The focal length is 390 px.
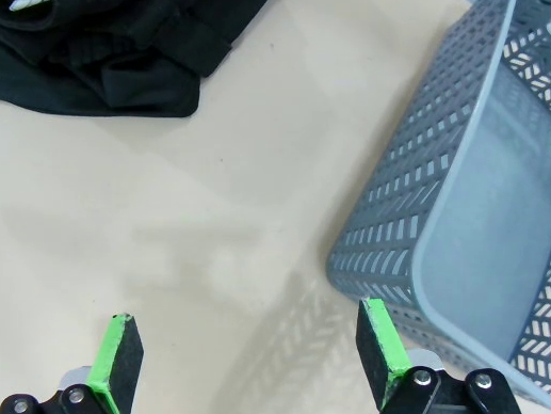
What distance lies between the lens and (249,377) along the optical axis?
240 millimetres

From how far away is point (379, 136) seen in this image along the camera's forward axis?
0.286 m

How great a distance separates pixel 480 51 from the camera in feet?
0.622

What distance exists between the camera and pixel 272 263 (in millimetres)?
254

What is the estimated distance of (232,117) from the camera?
0.262 metres

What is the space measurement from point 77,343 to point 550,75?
465 mm

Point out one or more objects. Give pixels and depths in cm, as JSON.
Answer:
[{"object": "black bottoms", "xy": [107, 48], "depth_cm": 20.0}]

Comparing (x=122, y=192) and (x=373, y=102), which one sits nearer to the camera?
(x=122, y=192)

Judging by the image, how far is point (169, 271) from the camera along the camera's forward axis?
23.8 centimetres

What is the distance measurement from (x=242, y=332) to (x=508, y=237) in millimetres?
240

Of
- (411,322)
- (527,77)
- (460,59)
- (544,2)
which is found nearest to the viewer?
(411,322)

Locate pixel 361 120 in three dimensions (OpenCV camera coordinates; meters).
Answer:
(0.065, -0.066, 0.284)

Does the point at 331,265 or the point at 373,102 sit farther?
the point at 373,102

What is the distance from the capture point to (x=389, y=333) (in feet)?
0.373

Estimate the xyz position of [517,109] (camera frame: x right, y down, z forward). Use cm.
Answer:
(23.9, -9.7, 32.3)

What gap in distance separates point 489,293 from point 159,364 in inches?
10.33

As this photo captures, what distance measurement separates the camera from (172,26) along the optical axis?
0.206 metres

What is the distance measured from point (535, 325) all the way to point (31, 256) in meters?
0.406
